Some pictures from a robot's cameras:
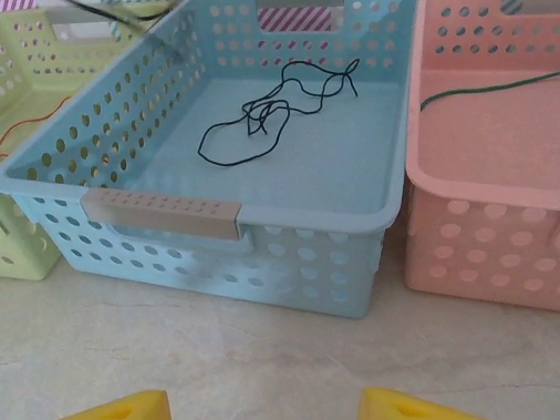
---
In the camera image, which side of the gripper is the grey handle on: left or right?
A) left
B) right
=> A
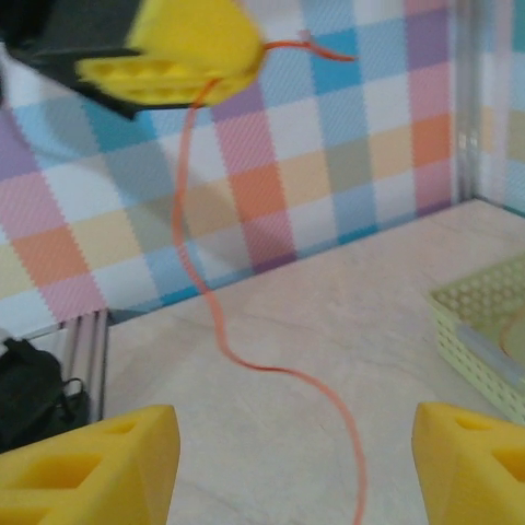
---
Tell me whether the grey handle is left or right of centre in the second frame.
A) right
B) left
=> A
